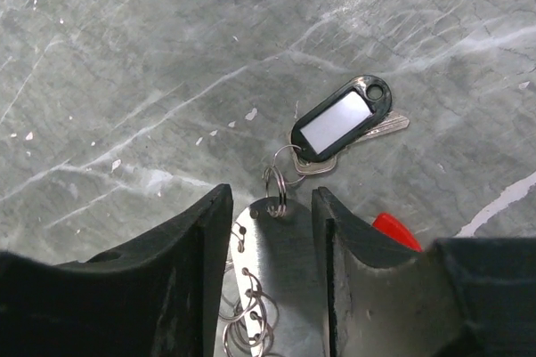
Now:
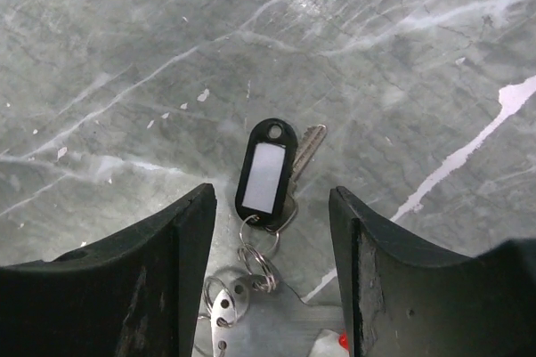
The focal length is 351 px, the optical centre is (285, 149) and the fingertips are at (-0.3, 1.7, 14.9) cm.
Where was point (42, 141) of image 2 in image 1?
[98, 153]
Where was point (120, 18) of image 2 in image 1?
[174, 37]
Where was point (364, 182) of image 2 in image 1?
[414, 209]
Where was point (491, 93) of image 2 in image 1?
out of view
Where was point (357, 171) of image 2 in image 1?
[406, 198]
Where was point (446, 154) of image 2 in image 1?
[505, 185]
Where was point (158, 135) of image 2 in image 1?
[206, 152]
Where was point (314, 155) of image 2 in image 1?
[362, 179]
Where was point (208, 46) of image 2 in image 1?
[257, 66]
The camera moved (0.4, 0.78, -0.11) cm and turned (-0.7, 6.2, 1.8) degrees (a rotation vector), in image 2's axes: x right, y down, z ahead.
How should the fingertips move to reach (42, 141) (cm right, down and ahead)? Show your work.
In image 1: (98, 153)
Lens distortion: small
Without the rotation = (98, 153) rotated by (0.7, -6.2, -1.8) degrees = (46, 156)
Shift in y = 156 - 141 = 15 px
Pixels from centre = 156 - 149 = 7 px
Depth = (focal length * move down - pixels from centre * move ahead) / shift = (351 * 0.78 - 7 * (-0.11)) / 15 = (273.78 - (-0.77)) / 15 = 274.55 / 15 = 18.3 cm
Right of the camera = (x - centre x) * depth / focal length = (42 - 285) * 18.3 / 351 = -12.7 cm
Down from the camera = (y - centre y) * depth / focal length = (141 - 149) * 18.3 / 351 = -0.4 cm
From the fingertips = (right, down, depth) - fingertips = (-12.7, -0.4, 18.3) - (-0.3, 1.7, 14.9) = (-12.4, -2.1, 3.4) cm
Is that point where the fingertips would close? no
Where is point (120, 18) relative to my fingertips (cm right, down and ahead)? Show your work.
In image 1: (174, 37)
Lens distortion: small
Without the rotation = (174, 37) rotated by (0.7, -6.2, -1.8) degrees = (126, 32)
Shift in y = 32 - 18 = 14 px
Pixels from centre = 32 - 149 = -117 px
Depth = (focal length * move down - pixels from centre * move ahead) / shift = (351 * 0.78 - (-117) * (-0.11)) / 14 = (273.78 - 12.87) / 14 = 260.91 / 14 = 18.6 cm
Right of the camera = (x - centre x) * depth / focal length = (120 - 285) * 18.6 / 351 = -8.7 cm
Down from the camera = (y - centre y) * depth / focal length = (18 - 149) * 18.6 / 351 = -6.9 cm
From the fingertips = (right, down, depth) - fingertips = (-8.7, -6.9, 18.6) - (-0.3, 1.7, 14.9) = (-8.4, -8.6, 3.7) cm
Is that point where the fingertips would close? no
